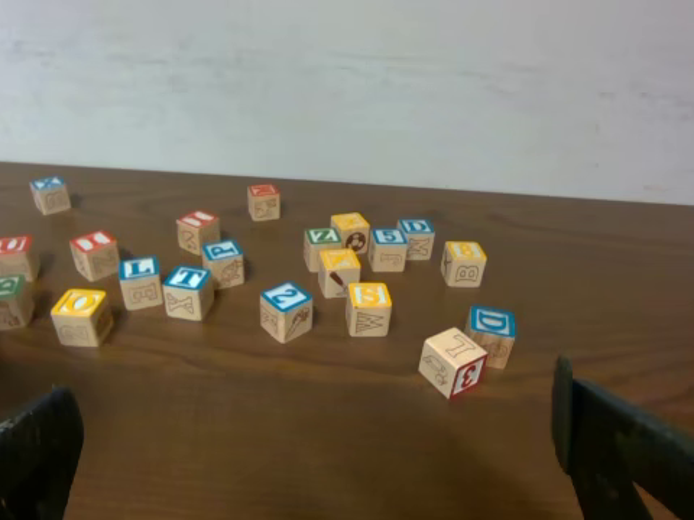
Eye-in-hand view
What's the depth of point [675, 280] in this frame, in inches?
17.9 inches.
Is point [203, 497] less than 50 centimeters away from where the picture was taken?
Yes.
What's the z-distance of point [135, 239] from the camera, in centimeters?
45.8 centimeters.
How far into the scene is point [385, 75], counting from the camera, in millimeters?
545 millimeters.
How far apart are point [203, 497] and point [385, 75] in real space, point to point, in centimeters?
47.0 centimeters.
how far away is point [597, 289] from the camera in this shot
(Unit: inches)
17.1 inches.
